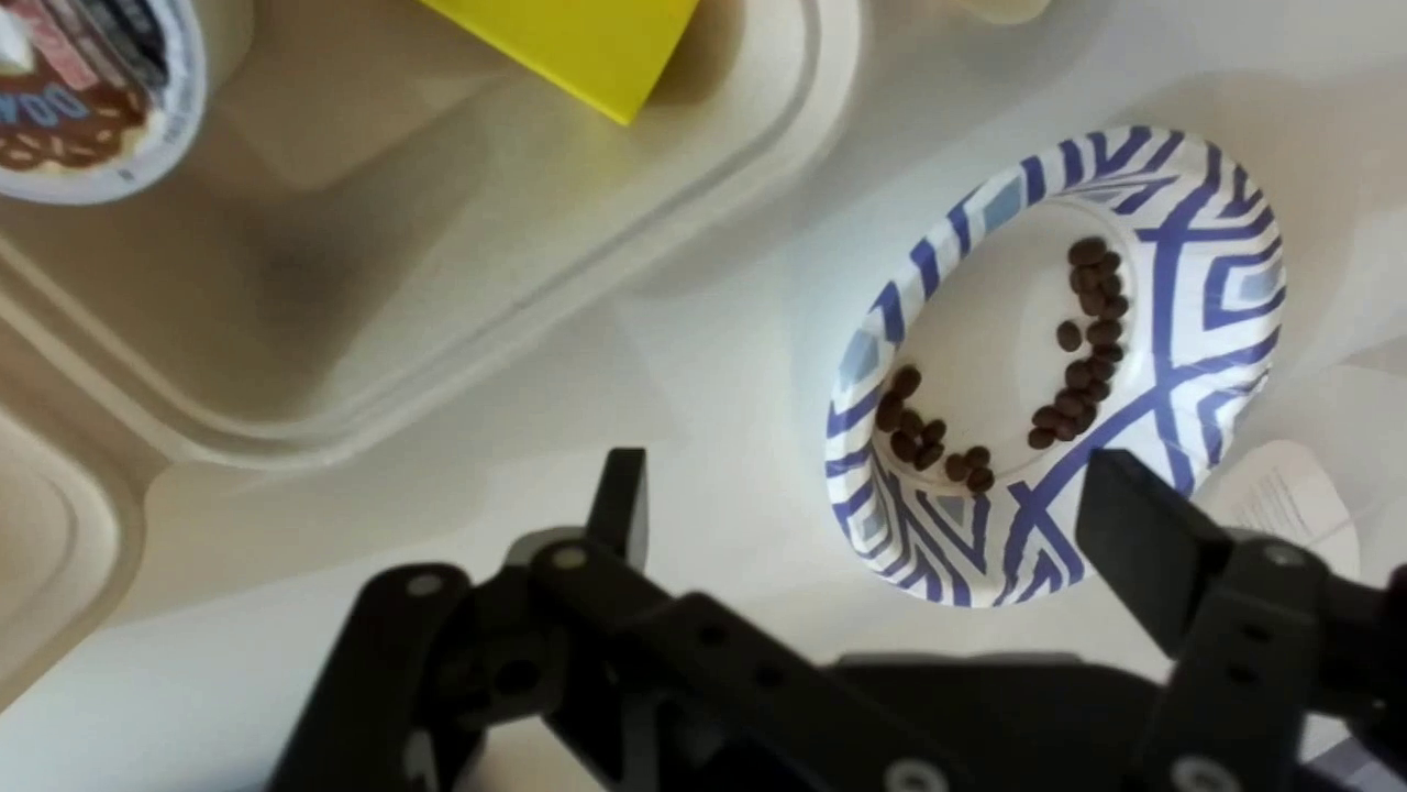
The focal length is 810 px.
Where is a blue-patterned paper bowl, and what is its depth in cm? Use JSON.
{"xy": [1140, 185], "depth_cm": 22.8}
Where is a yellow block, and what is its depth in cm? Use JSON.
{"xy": [594, 42], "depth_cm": 15.7}
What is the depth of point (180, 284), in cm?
15.9
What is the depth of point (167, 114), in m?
0.123
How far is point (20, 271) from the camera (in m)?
0.131
